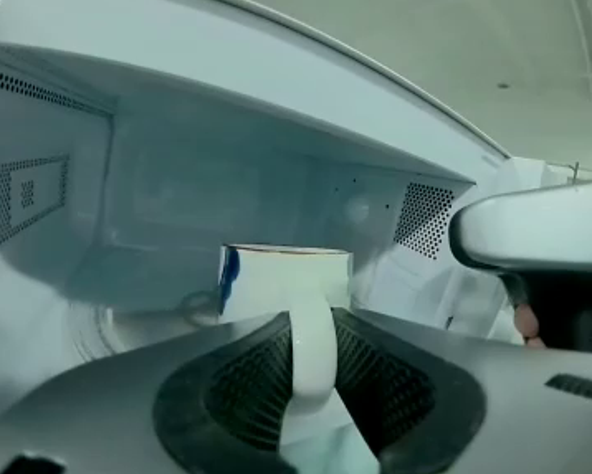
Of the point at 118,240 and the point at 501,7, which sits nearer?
the point at 118,240

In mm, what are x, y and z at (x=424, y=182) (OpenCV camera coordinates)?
(108, -44, 191)

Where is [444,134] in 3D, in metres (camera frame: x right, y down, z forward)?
(0.085, -0.056, 0.121)

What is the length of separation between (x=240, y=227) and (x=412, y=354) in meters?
0.33

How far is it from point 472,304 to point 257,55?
23.0 centimetres

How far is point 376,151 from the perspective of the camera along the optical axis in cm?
12.7

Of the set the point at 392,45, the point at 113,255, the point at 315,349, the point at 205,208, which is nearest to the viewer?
the point at 315,349

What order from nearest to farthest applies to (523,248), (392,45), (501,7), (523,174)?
(523,248) → (523,174) → (501,7) → (392,45)

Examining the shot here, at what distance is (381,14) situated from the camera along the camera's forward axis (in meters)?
2.33

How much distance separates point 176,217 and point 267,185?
5.44 inches

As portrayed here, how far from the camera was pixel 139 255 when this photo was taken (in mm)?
306

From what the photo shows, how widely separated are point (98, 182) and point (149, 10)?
27.6cm

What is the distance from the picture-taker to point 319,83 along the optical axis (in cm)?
8.4

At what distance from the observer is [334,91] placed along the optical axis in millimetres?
88

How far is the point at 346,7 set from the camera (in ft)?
7.67

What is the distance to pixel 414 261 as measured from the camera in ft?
0.66

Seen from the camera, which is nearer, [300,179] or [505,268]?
[505,268]

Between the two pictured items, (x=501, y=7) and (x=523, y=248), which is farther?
(x=501, y=7)

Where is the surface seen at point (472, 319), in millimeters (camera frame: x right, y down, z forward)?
(147, 75, 185)

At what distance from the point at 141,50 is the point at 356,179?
24.8 centimetres

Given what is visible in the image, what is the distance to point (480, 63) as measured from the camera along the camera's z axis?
2699 millimetres

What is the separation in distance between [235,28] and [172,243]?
319mm

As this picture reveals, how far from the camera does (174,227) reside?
13.08 inches
